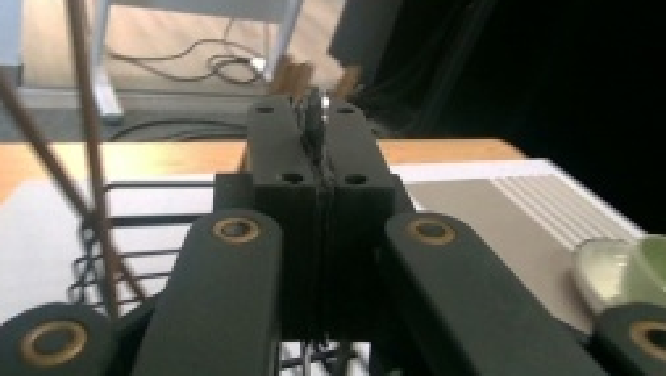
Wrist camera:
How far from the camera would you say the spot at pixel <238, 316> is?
It's 6.1 centimeters away.
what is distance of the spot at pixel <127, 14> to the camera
246.2 centimeters or so.
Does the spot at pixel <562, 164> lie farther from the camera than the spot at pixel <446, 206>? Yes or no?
Yes.
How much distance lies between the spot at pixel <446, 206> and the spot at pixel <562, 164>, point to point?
Best guess: 121.6 centimeters.
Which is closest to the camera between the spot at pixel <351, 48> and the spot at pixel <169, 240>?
Should be the spot at pixel <169, 240>.
